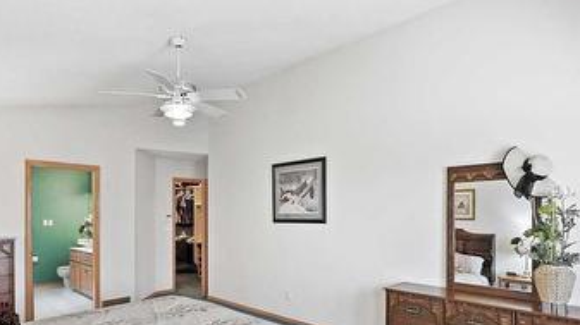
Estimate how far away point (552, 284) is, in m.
2.568
